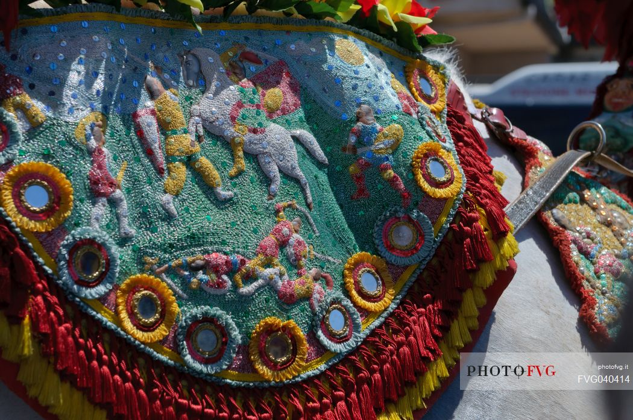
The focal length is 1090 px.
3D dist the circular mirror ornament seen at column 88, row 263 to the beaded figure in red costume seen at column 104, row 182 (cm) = 7
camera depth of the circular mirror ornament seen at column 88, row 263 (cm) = 93
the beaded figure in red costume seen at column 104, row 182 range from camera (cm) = 95
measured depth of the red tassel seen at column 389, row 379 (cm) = 103
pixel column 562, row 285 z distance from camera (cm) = 118
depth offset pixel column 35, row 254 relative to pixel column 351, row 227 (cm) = -16
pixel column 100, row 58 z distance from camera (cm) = 98
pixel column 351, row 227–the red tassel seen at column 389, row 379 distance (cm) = 15
